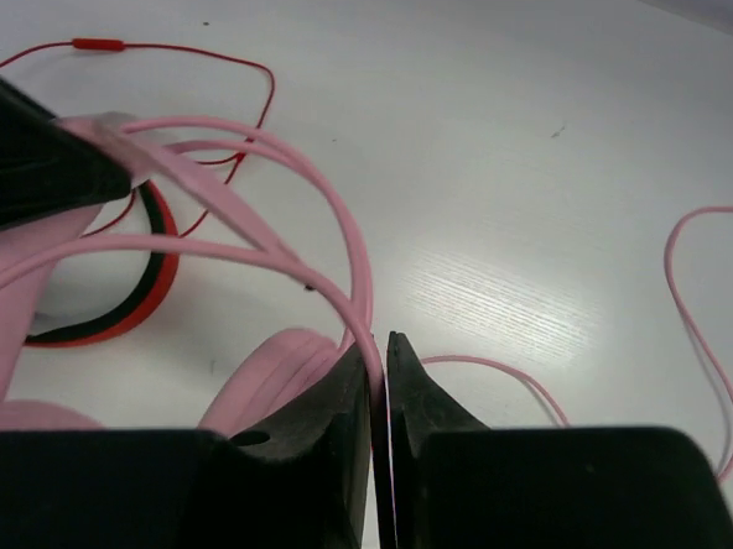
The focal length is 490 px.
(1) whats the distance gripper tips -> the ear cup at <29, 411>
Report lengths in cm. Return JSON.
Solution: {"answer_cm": 37.1}
